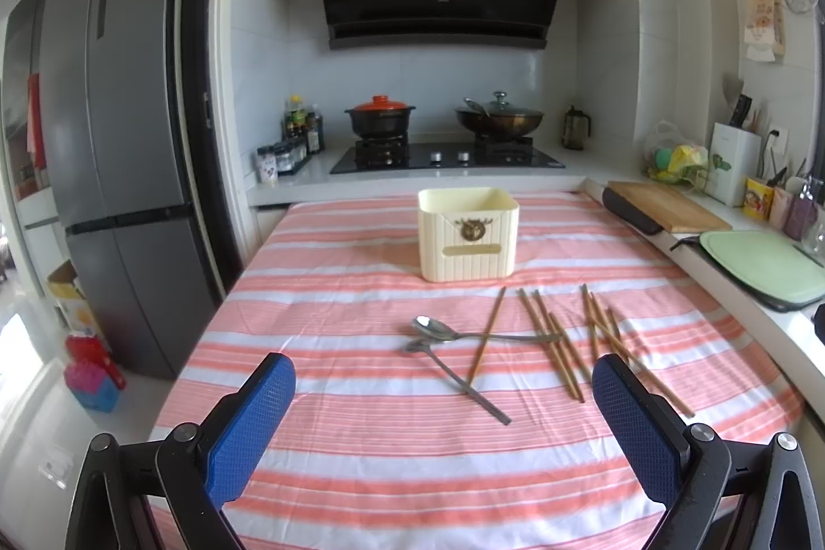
> Give the depth of the stove seen at (x=389, y=154) relative to the camera.
About 116.2 centimeters.
> Give the depth of the cream utensil holder relative to the camera.
About 55.0 centimeters.
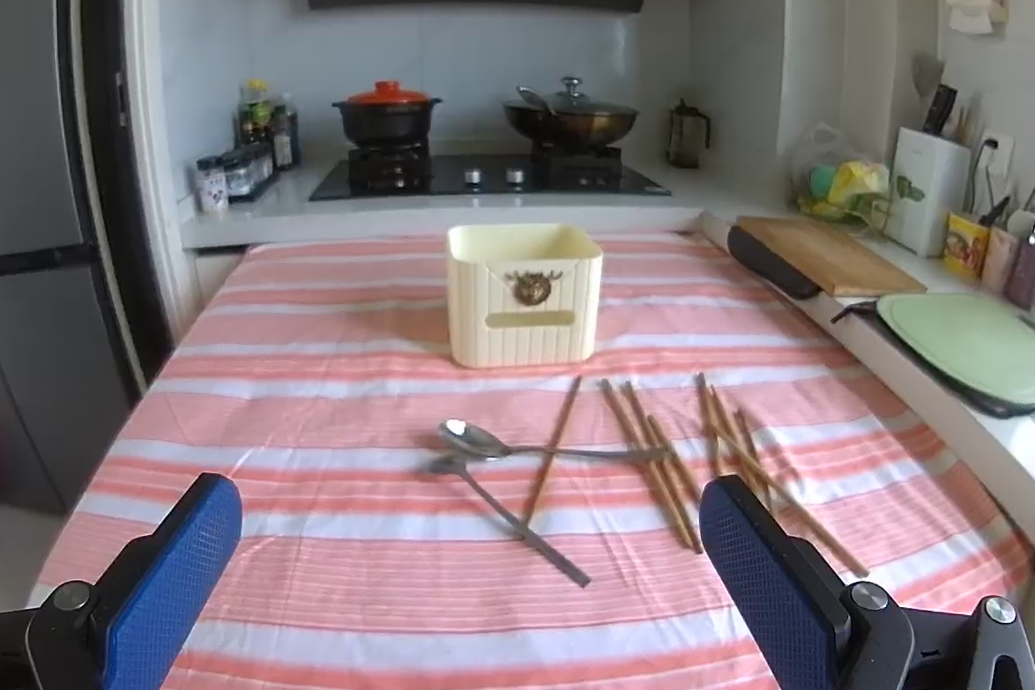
> Give the depth of the cream utensil holder seen at (x=524, y=286) relative to the camera.
About 55.5 centimeters.
> Give the depth of the fridge relative to the camera.
About 90.4 centimeters.
